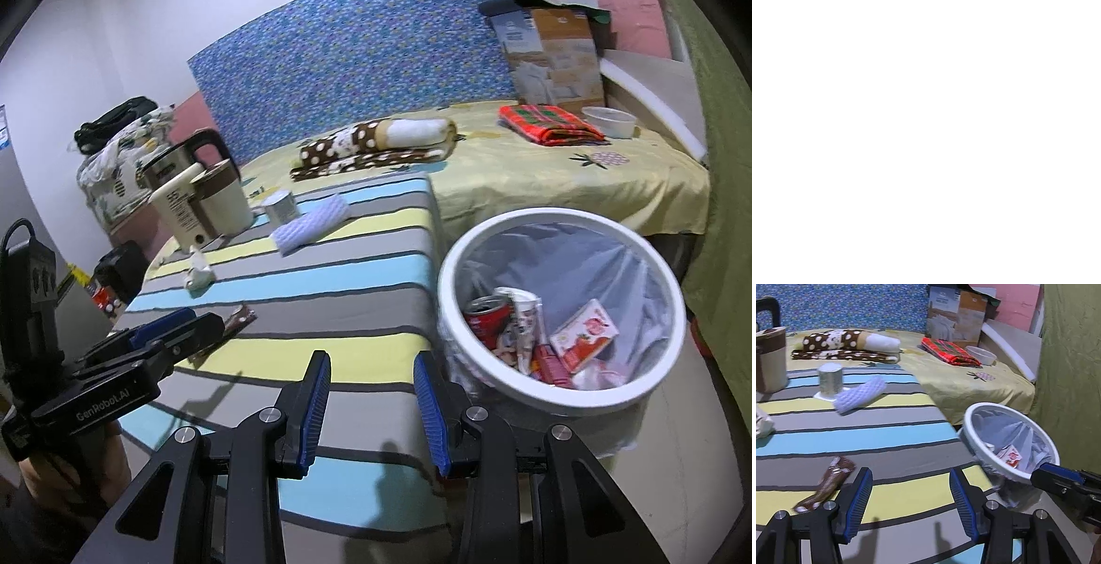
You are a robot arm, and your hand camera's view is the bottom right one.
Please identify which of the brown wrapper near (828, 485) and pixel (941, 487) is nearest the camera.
the brown wrapper near (828, 485)

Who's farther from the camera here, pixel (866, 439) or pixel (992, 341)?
pixel (992, 341)

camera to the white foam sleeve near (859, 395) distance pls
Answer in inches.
around 11.4 in

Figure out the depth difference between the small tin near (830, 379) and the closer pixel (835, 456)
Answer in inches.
around 2.8 in

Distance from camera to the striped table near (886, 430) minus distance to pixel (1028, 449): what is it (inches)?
around -5.7 in

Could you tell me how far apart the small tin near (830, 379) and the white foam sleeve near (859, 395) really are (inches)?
around 2.6 in

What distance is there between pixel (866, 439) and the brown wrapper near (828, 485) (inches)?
around 3.8 in

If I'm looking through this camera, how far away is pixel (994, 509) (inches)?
around 2.9 in

